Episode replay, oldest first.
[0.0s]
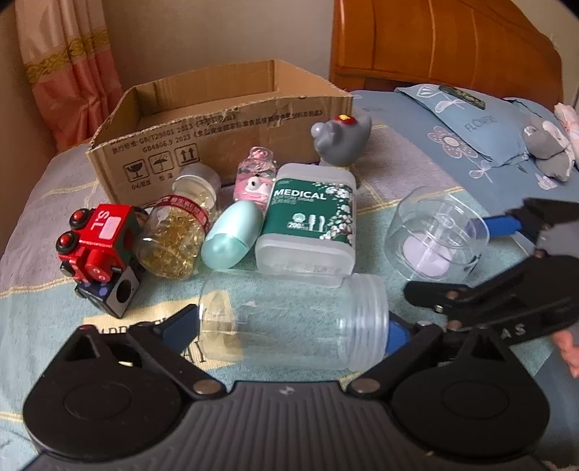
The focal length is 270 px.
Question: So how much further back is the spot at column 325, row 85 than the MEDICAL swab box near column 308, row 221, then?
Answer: ~3.9 inches

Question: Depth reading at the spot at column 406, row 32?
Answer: ~24.6 inches

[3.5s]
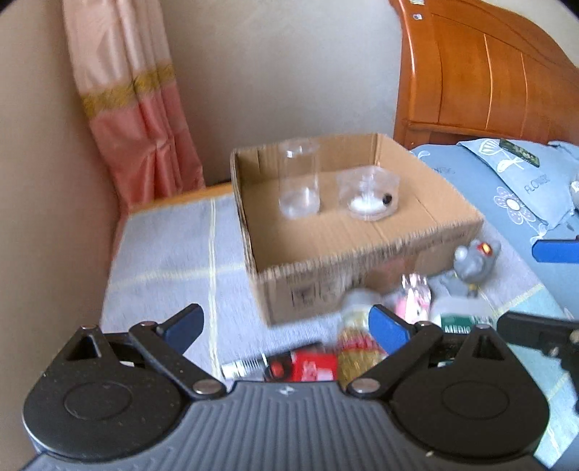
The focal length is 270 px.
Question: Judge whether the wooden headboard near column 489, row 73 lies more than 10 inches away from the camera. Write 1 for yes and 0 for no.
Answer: 1

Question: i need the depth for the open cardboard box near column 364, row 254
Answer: ~8.3 inches

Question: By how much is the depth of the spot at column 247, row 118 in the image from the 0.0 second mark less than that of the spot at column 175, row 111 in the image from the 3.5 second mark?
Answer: 15.5 inches

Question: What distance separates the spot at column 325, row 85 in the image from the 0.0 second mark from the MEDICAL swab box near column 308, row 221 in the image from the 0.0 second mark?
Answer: ~7.6 inches

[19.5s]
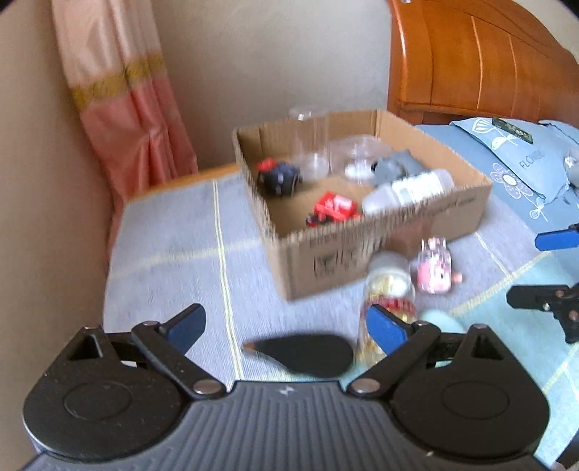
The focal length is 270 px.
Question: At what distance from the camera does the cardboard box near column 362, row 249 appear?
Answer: ~8.5 inches

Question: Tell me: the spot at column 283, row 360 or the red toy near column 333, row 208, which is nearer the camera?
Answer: the spot at column 283, row 360

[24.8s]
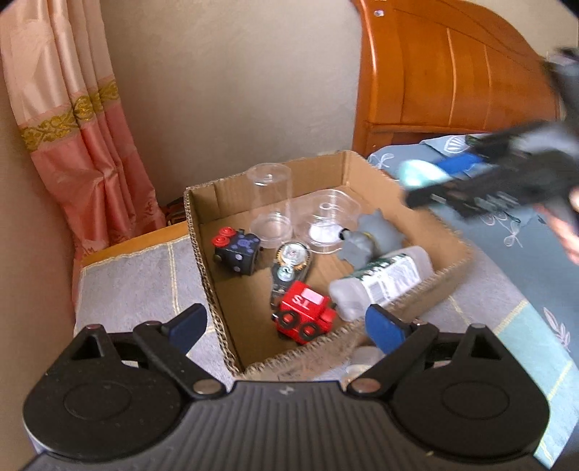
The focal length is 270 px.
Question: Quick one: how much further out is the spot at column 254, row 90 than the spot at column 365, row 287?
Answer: ~21.0 inches

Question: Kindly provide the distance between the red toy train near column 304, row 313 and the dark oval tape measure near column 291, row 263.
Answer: ~2.8 inches

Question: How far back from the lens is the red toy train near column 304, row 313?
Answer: ~9.0 inches

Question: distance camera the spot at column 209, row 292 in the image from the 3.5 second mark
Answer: ~11.1 inches

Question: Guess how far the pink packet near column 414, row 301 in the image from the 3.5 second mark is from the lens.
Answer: ~8.7 inches

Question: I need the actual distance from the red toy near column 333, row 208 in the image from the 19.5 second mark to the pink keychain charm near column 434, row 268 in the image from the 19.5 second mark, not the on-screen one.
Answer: ~4.4 inches

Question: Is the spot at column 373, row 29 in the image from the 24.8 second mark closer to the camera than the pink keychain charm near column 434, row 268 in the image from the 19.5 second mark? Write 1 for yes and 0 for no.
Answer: 0

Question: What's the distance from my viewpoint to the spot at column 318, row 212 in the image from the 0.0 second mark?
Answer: ~6.8 inches

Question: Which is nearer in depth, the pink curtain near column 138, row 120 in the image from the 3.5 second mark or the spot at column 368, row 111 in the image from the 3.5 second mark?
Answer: the pink curtain near column 138, row 120 in the image from the 3.5 second mark

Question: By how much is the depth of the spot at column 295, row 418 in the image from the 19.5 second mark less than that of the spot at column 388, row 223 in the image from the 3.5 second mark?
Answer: 10.9 inches

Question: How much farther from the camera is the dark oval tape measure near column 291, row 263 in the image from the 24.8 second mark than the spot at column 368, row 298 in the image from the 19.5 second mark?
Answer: 3.4 inches

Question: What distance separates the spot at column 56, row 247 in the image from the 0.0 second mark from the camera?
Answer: ~5.0 inches

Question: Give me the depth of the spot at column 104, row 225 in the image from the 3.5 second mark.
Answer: ~22.5 inches

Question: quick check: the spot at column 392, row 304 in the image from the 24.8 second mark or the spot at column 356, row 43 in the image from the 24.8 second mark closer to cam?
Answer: the spot at column 392, row 304 in the image from the 24.8 second mark

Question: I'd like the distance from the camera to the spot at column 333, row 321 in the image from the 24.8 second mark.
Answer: ~9.5 inches

